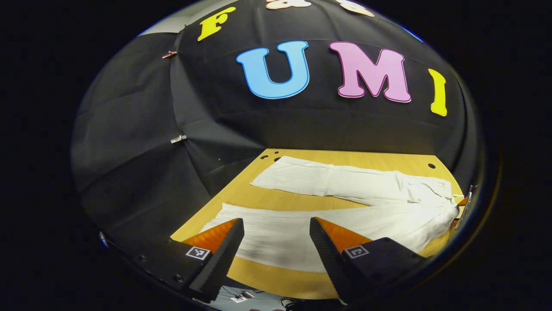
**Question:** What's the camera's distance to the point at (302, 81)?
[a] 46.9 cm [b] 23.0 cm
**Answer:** [a]

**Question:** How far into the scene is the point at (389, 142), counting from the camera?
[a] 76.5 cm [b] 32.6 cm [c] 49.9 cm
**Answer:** [c]

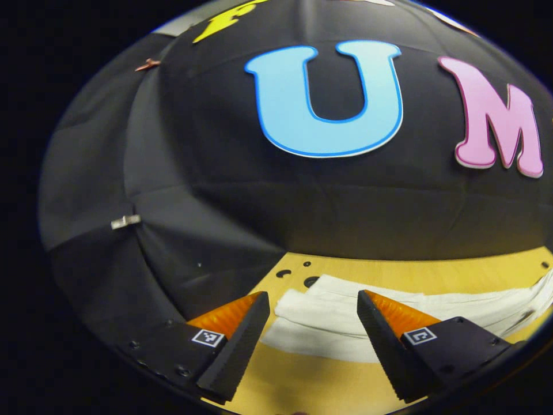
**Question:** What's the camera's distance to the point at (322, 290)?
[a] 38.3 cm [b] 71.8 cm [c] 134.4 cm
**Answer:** [a]

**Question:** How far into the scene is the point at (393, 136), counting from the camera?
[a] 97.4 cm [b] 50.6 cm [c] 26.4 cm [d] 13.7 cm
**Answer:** [c]

